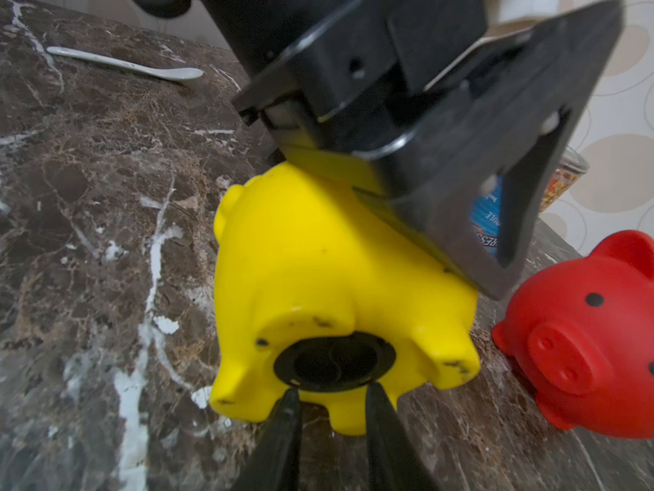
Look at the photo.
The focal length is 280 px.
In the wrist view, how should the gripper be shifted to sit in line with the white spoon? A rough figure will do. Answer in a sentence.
In its own frame, the gripper should go toward the white spoon by 209 millimeters left and 115 millimeters up.

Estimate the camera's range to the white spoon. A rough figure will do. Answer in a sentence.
From where the picture was taken, the white spoon is about 272 millimeters away.

